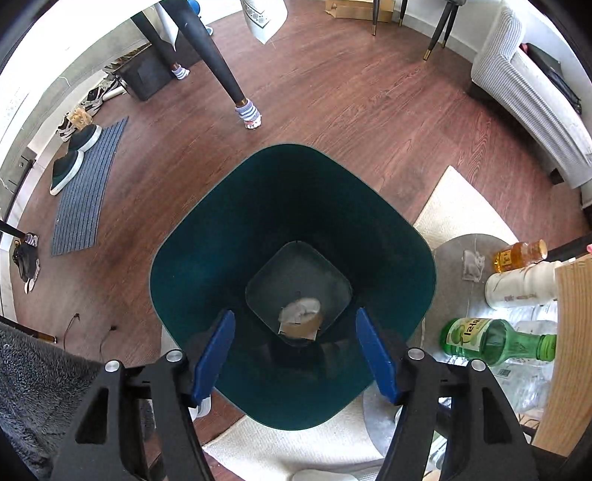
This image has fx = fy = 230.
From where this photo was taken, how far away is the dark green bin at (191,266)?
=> 0.251 meters
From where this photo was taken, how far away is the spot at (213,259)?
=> 0.296 meters
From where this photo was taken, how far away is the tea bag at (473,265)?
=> 0.316 meters
